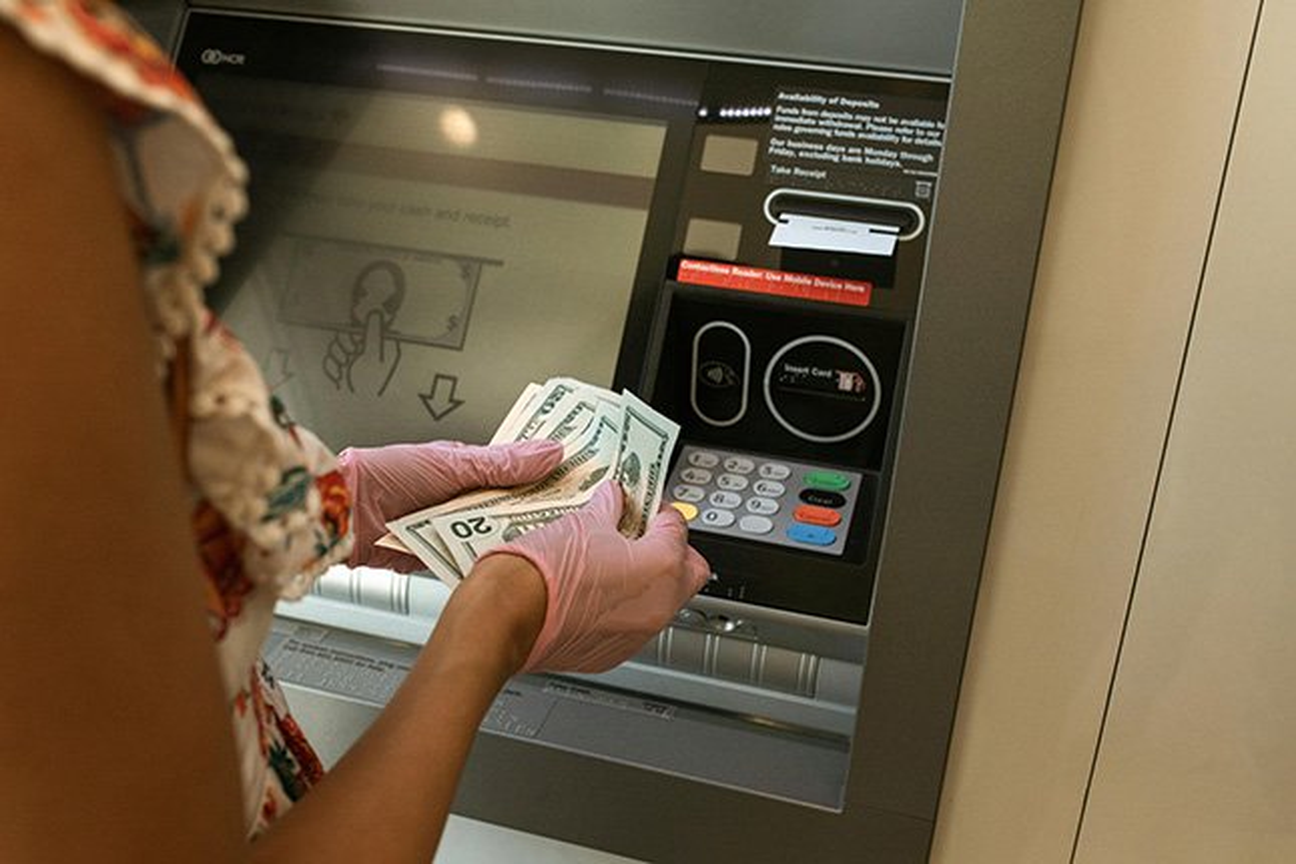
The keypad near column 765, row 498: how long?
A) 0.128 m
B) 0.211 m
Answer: A)
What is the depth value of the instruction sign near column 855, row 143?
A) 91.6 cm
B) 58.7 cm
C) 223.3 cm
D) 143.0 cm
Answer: D)
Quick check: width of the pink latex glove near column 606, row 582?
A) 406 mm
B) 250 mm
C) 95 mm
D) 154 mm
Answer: C)
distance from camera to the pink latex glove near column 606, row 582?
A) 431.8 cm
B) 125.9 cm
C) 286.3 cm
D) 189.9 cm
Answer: B)
